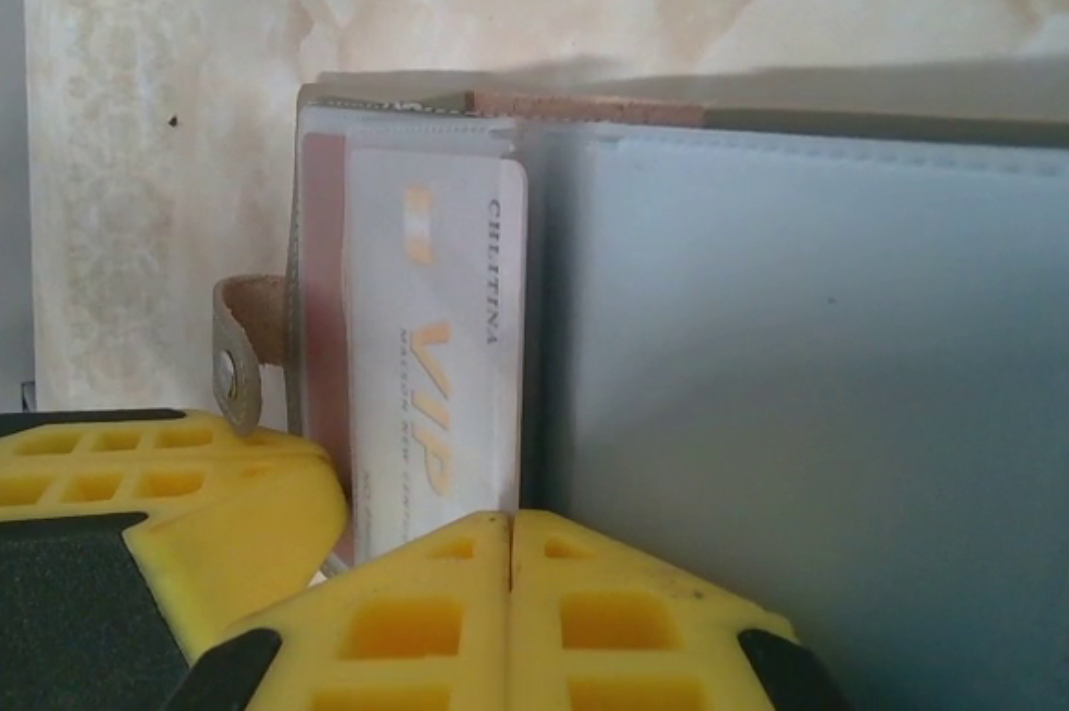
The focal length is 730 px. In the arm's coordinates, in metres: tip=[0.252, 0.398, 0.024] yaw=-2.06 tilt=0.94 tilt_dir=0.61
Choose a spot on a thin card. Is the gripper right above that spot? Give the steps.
Thin card: at (432, 221)
Spot straight below the gripper: (584, 523)
Error right in the picture ≈ -0.015 m
Error up in the picture ≈ 0.042 m
Picture right, in the arm's axes = (cos(yaw), sin(yaw)) = (cos(-2.06), sin(-2.06)) = (-0.470, -0.883)
Picture up, in the arm's axes = (-sin(yaw), cos(yaw)) = (0.883, -0.470)
Move = error right * picture right + error up * picture up = -0.015 * (-0.470, -0.883) + 0.042 * (0.883, -0.470) = (0.044, -0.006) m
New position = tip + move = (0.252, 0.398) + (0.044, -0.006) = (0.296, 0.392) m
Distance to move = sqrt(0.044^2 + (-0.006)^2) = 0.044 m
Lined up (within 0.02 m)? 0.044 >= 0.02, so no
